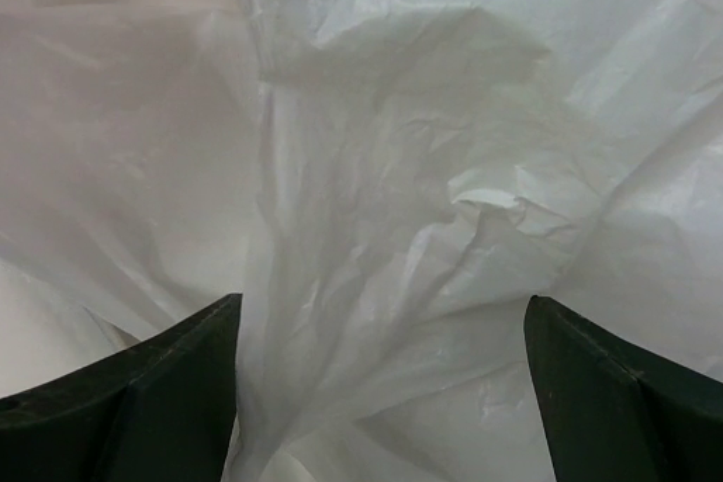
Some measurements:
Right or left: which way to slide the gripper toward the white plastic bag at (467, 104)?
Going by the photo, right.

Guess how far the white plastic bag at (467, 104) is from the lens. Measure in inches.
Estimated at 6.8 inches.

